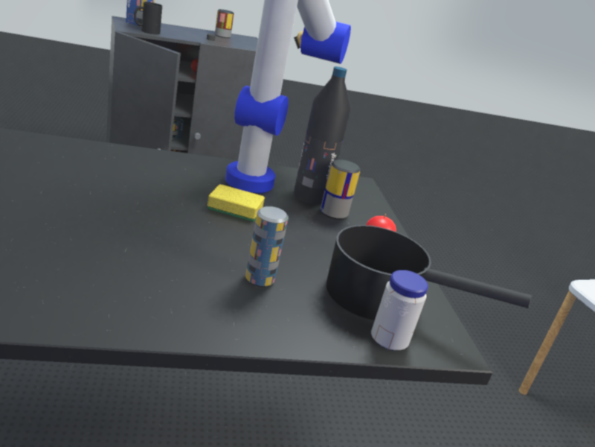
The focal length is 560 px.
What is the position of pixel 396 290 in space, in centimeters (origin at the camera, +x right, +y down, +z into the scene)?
(15.0, 10.1, 84.1)

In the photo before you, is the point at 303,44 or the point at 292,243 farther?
the point at 303,44

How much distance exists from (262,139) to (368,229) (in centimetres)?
36.3

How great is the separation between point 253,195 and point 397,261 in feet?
1.147

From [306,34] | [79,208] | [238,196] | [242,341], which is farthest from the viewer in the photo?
[306,34]

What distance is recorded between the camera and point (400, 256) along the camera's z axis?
1.055m

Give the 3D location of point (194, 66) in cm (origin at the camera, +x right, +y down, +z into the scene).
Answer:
(-44.9, -68.2, 242.5)

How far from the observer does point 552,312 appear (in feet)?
8.217

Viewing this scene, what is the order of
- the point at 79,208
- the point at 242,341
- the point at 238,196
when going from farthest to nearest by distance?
the point at 238,196, the point at 79,208, the point at 242,341

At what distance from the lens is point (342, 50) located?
1.289 meters

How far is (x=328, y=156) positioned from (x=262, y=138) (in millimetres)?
156

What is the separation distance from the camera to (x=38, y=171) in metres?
1.182

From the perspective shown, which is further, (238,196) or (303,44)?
(303,44)

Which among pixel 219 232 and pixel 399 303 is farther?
pixel 219 232

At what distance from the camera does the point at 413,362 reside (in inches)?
34.20

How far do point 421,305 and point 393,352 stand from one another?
0.093 metres

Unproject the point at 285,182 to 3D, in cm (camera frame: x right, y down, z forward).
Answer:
(-3.1, -10.4, 139.7)

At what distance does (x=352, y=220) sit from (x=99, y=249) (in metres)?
0.568

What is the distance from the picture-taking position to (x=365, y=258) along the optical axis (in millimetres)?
1079

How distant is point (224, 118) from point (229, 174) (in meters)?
1.238

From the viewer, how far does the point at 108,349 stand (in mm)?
764

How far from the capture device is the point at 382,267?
1.082m

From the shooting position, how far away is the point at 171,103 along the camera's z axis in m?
2.126
